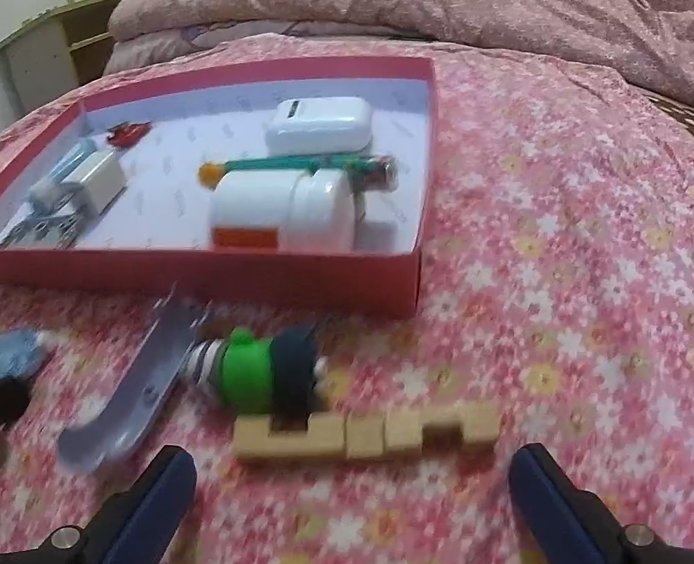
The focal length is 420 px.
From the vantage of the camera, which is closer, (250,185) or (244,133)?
(250,185)

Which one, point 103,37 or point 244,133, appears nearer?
point 244,133

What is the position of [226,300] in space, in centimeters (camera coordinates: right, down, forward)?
(-4.5, 0.7, 15.5)

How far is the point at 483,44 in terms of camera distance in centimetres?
57.2

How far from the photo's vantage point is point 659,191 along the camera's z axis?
19.1 cm

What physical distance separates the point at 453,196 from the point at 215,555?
6.74 inches

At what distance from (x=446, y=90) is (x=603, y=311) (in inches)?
7.90

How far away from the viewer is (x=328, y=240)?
0.130m

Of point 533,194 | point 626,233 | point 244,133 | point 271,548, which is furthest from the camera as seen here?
point 244,133

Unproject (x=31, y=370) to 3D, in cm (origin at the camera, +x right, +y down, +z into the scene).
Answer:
(-13.6, 3.3, 14.1)

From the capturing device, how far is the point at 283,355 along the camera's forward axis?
0.118 meters

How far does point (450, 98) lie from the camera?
0.848ft

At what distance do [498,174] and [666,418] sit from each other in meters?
0.136

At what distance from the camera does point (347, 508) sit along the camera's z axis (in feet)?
0.348

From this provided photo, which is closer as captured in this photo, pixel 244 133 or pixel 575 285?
pixel 575 285

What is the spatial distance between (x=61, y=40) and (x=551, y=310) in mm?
1606

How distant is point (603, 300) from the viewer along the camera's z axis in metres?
0.135

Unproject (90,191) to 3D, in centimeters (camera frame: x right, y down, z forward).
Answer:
(-13.6, -5.2, 19.2)

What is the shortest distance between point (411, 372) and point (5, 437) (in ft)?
0.557

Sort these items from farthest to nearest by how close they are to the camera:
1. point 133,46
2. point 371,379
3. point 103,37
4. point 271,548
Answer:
point 103,37 → point 133,46 → point 371,379 → point 271,548

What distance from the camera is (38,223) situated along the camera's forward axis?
0.680 feet

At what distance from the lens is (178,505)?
94mm

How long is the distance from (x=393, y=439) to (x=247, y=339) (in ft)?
0.170
